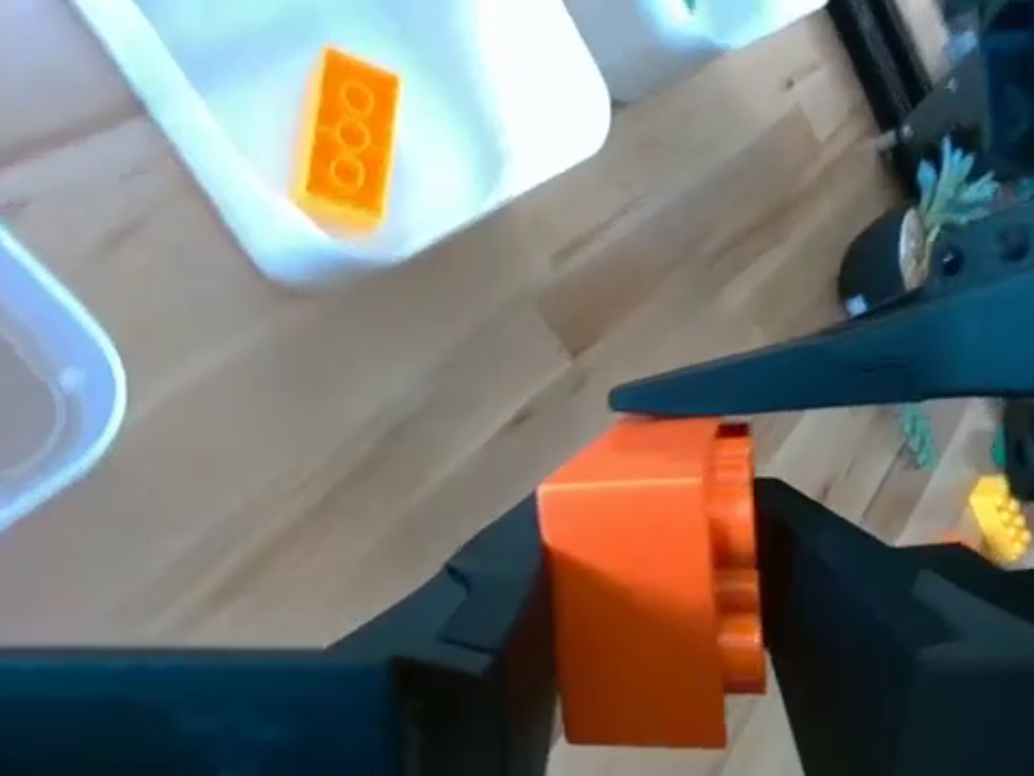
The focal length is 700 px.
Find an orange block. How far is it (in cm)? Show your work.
Position in the image: (352, 95)
Opposite edges: (334, 226), (360, 60)
Size in pixels = √((360 − 334)² + (226 − 60)²) = 168 px
Physical size ≈ 6.7 cm
Distance = focal length × physical size ÷ size in pixels = 700 × 6.7 ÷ 168 = 27.9 cm
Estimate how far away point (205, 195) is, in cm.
25.9
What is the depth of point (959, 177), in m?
0.443
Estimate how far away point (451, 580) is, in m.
0.071
